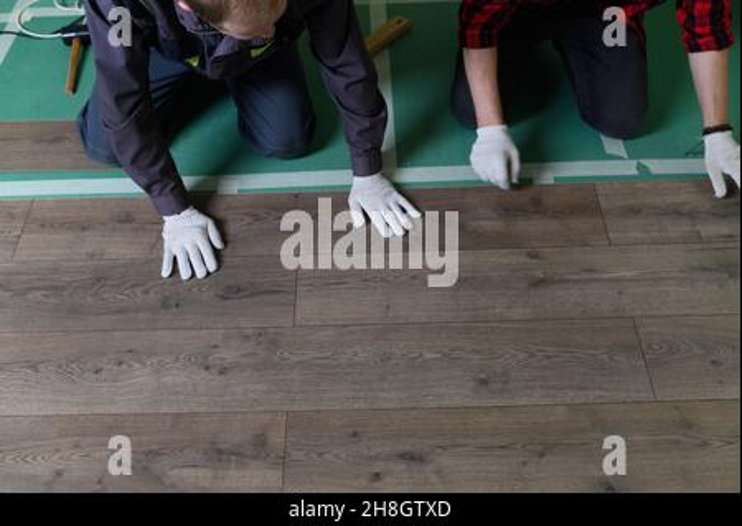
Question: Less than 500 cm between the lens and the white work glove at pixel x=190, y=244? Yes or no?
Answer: yes

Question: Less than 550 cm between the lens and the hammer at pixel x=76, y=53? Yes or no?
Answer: yes

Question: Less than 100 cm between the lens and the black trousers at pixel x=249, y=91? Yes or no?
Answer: no

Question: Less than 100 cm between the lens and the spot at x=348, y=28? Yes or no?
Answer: no

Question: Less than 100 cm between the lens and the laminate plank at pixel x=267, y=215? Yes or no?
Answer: no

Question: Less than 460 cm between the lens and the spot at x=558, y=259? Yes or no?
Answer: yes

